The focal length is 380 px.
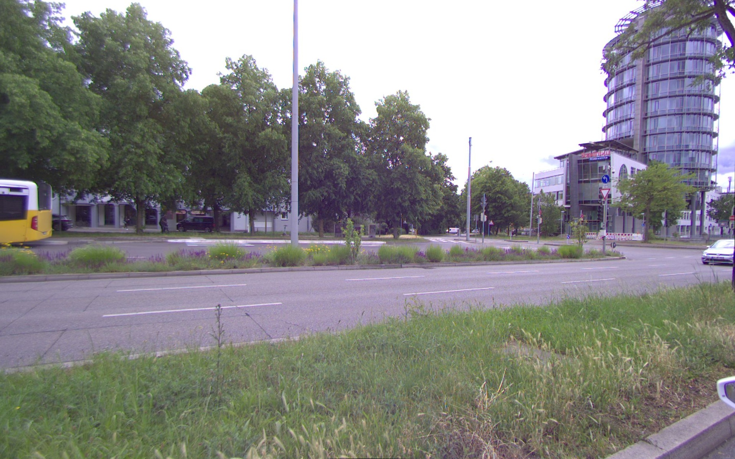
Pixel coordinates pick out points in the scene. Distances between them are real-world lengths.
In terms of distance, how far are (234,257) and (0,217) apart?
39.8ft

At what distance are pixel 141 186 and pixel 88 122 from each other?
4.76 m

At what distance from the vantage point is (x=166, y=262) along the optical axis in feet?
41.0

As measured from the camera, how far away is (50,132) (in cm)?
1914

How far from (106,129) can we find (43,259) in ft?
51.8

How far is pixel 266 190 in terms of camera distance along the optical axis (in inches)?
1232

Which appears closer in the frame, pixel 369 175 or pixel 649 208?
pixel 369 175

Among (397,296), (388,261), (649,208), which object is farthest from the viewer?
(649,208)

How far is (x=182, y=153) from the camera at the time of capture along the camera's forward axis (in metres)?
28.8

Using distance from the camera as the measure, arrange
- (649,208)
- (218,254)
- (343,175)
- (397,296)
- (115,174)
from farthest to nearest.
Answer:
1. (649,208)
2. (343,175)
3. (115,174)
4. (218,254)
5. (397,296)

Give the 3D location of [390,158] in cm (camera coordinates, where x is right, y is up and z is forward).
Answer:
(203, 703, 3749)

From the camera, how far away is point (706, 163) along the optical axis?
79175mm

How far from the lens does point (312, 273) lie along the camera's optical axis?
12417 millimetres

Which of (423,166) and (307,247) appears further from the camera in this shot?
(423,166)

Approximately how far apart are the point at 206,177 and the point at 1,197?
14925mm

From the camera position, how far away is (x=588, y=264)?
59.7 ft

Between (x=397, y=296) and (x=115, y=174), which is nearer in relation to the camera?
(x=397, y=296)

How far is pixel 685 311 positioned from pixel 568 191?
234 feet

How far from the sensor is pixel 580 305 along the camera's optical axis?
553 cm

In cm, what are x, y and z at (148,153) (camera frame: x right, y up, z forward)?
(-1476, 504, 2508)

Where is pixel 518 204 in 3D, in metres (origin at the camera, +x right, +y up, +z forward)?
(25.49, 4.61, 65.00)

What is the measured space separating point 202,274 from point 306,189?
2208 cm

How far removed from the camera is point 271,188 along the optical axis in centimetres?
3100
